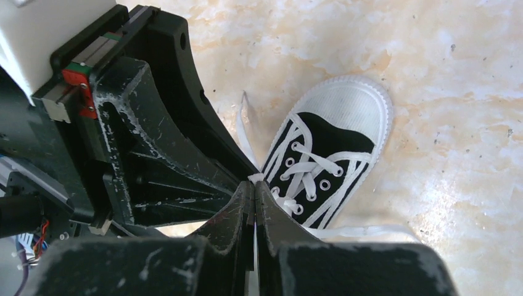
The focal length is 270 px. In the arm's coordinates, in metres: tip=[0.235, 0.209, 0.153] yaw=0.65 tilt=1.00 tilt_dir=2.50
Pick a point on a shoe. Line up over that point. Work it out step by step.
Shoe: at (329, 141)
Where the gripper would land: (293, 181)
Error right in the picture ≈ 0.028 m
Error up in the picture ≈ 0.034 m
Picture right, in the arm's axes = (cos(yaw), sin(yaw)) = (cos(0.65), sin(0.65)) = (0.796, 0.605)
Picture up, in the arm's axes = (-sin(yaw), cos(yaw)) = (-0.605, 0.796)
Move = error right × picture right + error up × picture up = 0.028 × (0.796, 0.605) + 0.034 × (-0.605, 0.796) = (0.002, 0.044) m
New position = tip + move = (0.235, 0.209) + (0.002, 0.044) = (0.237, 0.253) m
Length of the move = √(0.002² + 0.044²) = 0.044 m
Lined up to begin with (within 0.02 m)? 0.044 ≥ 0.02, so no
